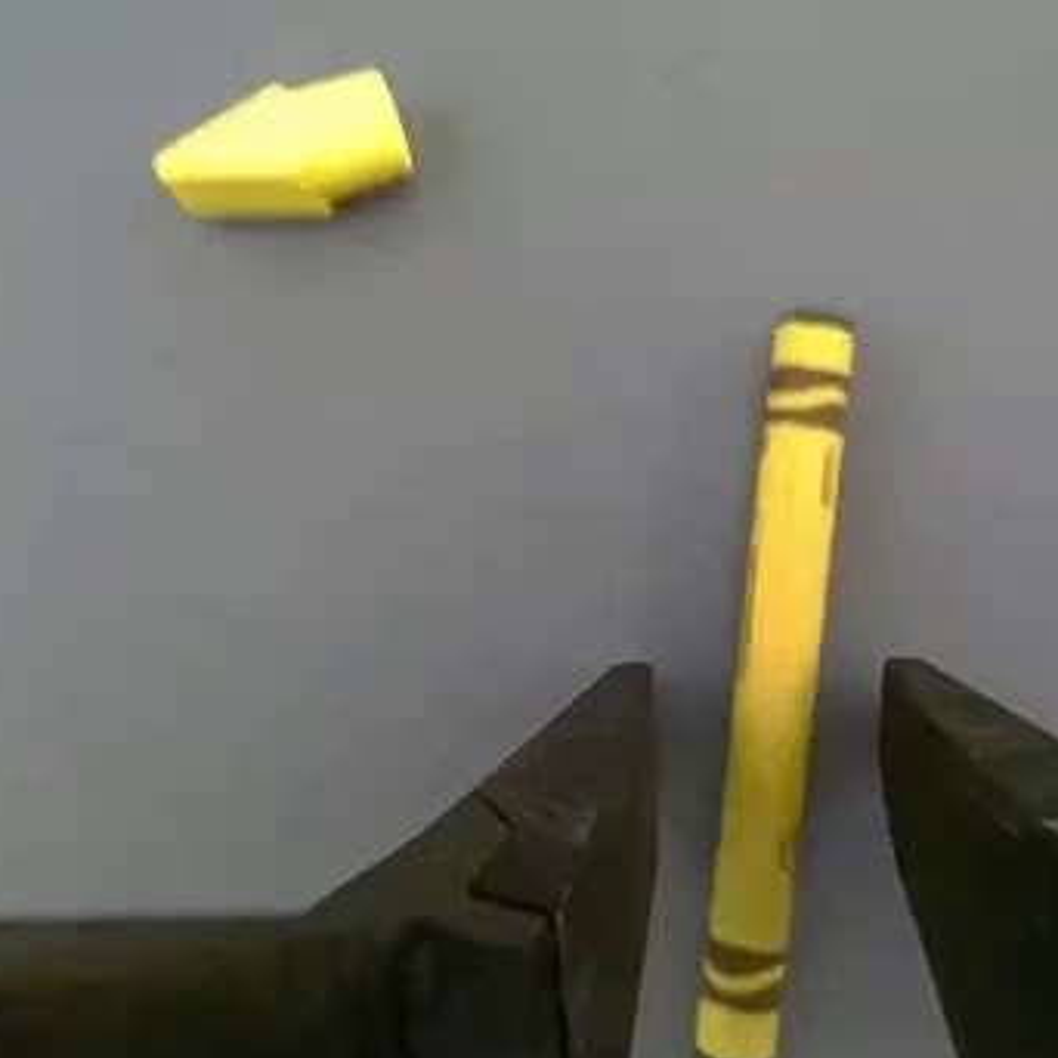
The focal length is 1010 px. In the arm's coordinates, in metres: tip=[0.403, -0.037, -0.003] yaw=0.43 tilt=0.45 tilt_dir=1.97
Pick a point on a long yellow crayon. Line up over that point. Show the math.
Long yellow crayon: pixel (793, 527)
Spot straight below the gripper: (767, 724)
Gap right in the picture ~ 0.003 m
Gap up in the picture ~ 0.021 m
Picture right, in the arm's axes = (cos(yaw), sin(yaw)) = (cos(0.43), sin(0.43)) = (0.909, 0.417)
Picture up, in the arm's axes = (-sin(yaw), cos(yaw)) = (-0.417, 0.909)
Move = gap right * picture right + gap up * picture up = 0.003 * (0.909, 0.417) + 0.021 * (-0.417, 0.909) = (-0.006, 0.020) m
Target = tip + move = (0.403, -0.037) + (-0.006, 0.020) = (0.397, -0.017) m
Distance to move = sqrt((-0.006)**2 + 0.020**2) = 0.021 m
Lined up already (within 0.02 m)? 0.021 >= 0.02, so no
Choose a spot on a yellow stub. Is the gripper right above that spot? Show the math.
Yellow stub: pixel (286, 146)
Spot straight below the gripper: (767, 724)
Gap right in the picture ~ -0.051 m
Gap up in the picture ~ 0.060 m
Picture right, in the arm's axes = (cos(yaw), sin(yaw)) = (cos(0.43), sin(0.43)) = (0.909, 0.417)
Picture up, in the arm's axes = (-sin(yaw), cos(yaw)) = (-0.417, 0.909)
Move = gap right * picture right + gap up * picture up = -0.051 * (0.909, 0.417) + 0.060 * (-0.417, 0.909) = (-0.071, 0.033) m
Target = tip + move = (0.403, -0.037) + (-0.071, 0.033) = (0.332, -0.004) m
Distance to move = sqrt((-0.071)**2 + 0.033**2) = 0.078 m
Lined up (within 0.02 m)? 0.078 >= 0.02, so no
